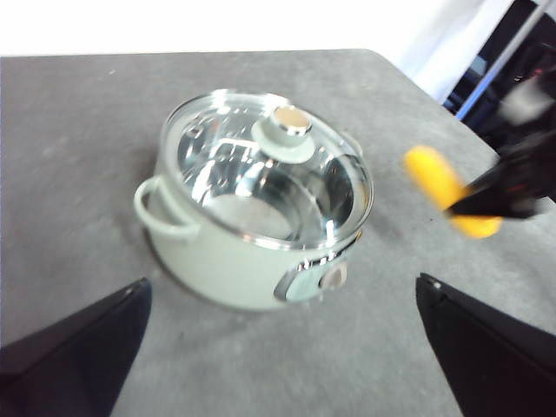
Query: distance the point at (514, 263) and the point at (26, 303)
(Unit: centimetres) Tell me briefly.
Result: distance from the point at (514, 263) to the point at (26, 303) is roughly 70.2 cm
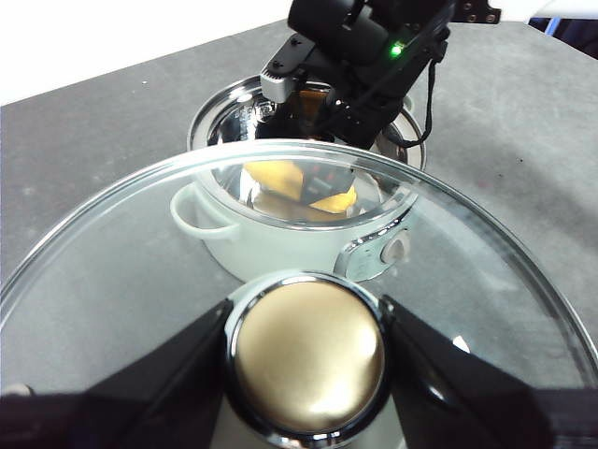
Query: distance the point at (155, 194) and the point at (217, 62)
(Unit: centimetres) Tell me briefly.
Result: distance from the point at (155, 194) to the point at (217, 62) is roughly 61.2 cm
